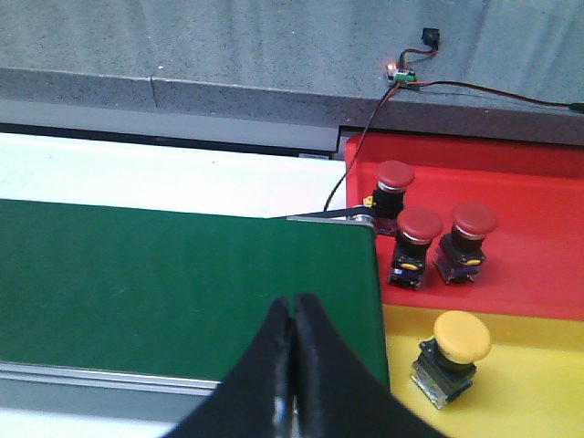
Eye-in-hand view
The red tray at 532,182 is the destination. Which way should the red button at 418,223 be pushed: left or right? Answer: right
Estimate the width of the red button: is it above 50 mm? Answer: no
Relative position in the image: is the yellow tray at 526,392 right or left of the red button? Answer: right
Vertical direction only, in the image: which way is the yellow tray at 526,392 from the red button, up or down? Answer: down
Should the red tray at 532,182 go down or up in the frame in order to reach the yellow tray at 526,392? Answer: down
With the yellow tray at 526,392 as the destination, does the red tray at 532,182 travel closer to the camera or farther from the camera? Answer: closer
